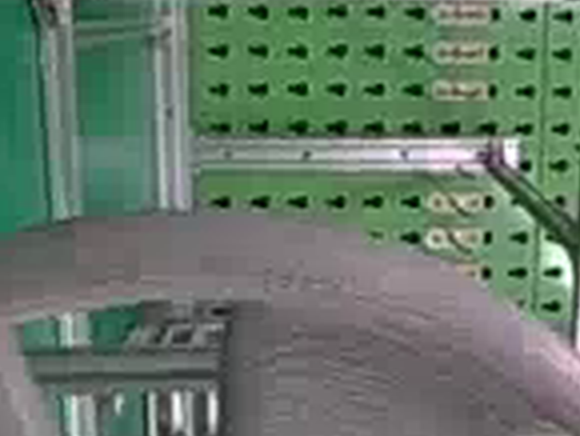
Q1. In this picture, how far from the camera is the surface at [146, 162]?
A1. Roughly 1064 millimeters

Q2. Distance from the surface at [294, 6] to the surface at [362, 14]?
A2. Roughly 87 millimeters

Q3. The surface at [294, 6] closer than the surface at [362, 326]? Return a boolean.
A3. False

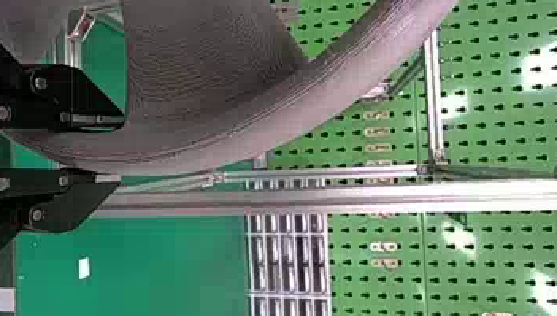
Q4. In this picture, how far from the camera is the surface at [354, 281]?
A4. Roughly 1081 millimeters

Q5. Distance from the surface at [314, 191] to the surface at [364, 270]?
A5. Roughly 903 millimeters

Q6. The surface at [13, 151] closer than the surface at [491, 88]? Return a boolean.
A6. True

